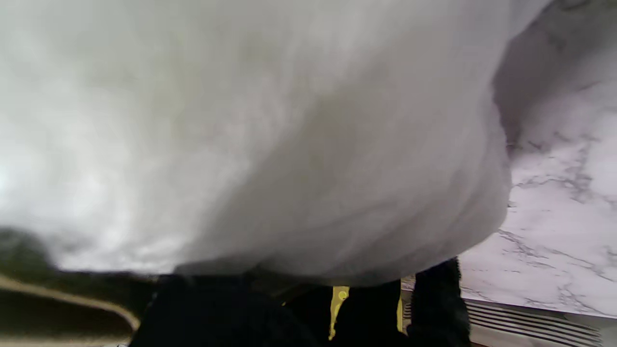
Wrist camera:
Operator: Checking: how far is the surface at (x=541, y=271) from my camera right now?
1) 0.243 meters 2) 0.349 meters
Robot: 1) 0.243 meters
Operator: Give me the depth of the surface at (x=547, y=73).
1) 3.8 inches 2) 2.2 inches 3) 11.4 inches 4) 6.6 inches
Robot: 1) 3.8 inches
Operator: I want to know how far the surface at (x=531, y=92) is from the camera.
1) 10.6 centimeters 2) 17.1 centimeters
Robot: 1) 10.6 centimeters
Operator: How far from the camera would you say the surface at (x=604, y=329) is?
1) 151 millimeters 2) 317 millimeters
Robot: 2) 317 millimeters
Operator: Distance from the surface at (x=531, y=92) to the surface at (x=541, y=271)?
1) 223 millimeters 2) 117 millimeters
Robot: 1) 223 millimeters
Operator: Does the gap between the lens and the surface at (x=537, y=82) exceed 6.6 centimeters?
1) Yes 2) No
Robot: 1) Yes
